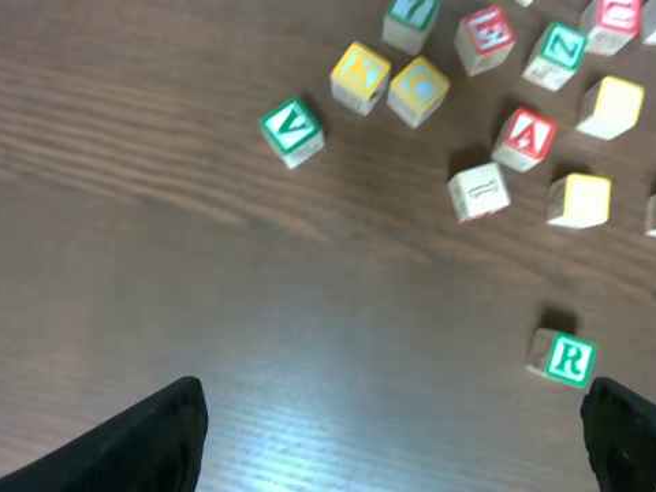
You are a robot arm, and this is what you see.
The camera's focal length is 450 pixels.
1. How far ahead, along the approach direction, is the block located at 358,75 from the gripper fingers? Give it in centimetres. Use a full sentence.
Along where the gripper points, the separation between its tips and the block located at 358,75 is 24.3 centimetres.
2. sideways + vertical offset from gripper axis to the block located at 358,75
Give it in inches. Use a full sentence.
In gripper coordinates, pointing the fingers straight at the block located at 358,75 calls for a shift of 0.8 inches to the left and 1.8 inches up.
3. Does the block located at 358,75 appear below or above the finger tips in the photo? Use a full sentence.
In the photo, the block located at 358,75 is above the finger tips.
